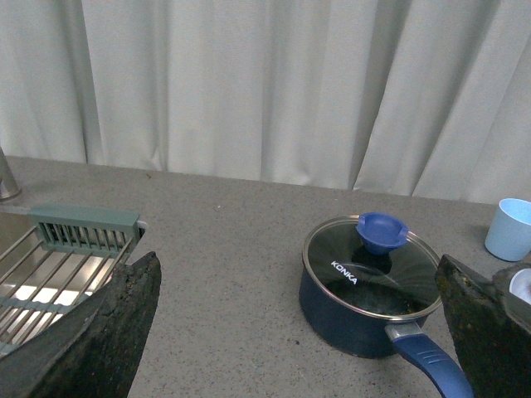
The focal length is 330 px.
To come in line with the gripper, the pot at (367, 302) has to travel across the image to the left.
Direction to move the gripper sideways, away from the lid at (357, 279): left.
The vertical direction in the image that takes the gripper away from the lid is up.
